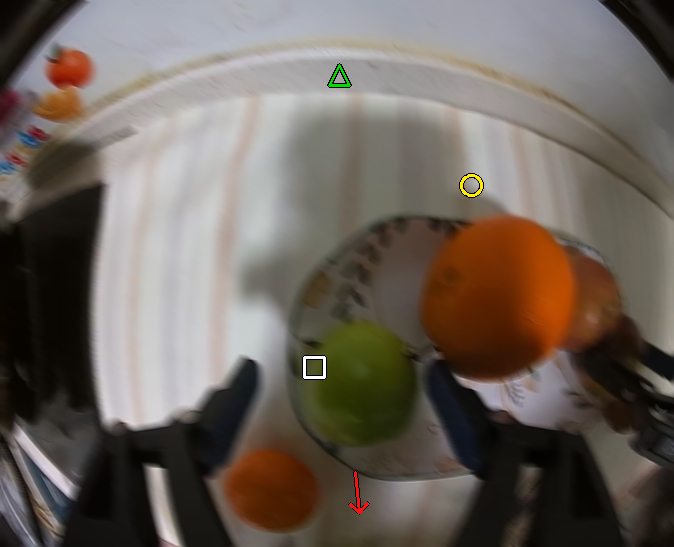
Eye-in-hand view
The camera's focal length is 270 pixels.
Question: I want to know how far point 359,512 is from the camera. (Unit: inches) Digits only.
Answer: 5.6

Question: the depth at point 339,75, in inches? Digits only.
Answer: 6.3

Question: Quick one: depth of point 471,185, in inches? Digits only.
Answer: 6.6

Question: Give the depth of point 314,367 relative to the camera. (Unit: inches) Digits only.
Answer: 4.8

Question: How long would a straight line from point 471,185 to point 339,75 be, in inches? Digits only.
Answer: 5.0

